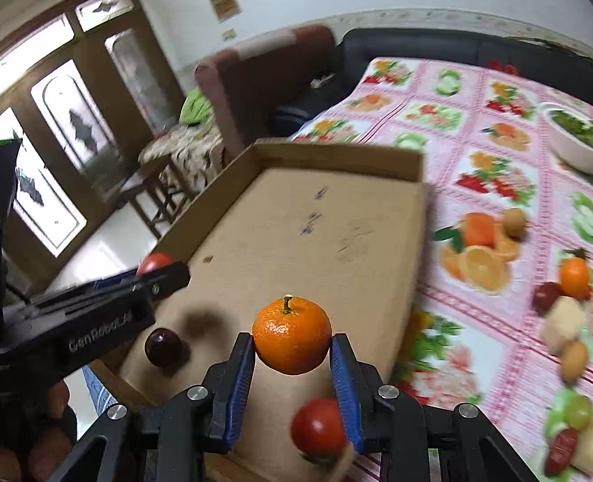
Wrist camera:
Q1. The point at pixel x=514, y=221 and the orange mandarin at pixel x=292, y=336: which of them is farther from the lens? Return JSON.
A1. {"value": "point at pixel x=514, y=221"}

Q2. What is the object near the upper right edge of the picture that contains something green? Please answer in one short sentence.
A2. It is a white bowl.

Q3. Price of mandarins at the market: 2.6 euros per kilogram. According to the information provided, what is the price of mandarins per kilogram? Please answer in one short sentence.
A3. The price of mandarins is 2.6 euros per kilogram.

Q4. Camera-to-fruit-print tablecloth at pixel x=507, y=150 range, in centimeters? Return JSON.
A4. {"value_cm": 27.2}

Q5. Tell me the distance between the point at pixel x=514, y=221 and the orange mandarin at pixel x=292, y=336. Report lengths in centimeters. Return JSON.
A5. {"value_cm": 21.1}

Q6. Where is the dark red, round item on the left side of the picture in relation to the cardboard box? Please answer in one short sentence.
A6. The dark red, round item is inside the cardboard box.

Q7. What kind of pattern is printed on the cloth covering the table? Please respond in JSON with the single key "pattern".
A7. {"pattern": "fruit and flowers on a pink and white checked background"}

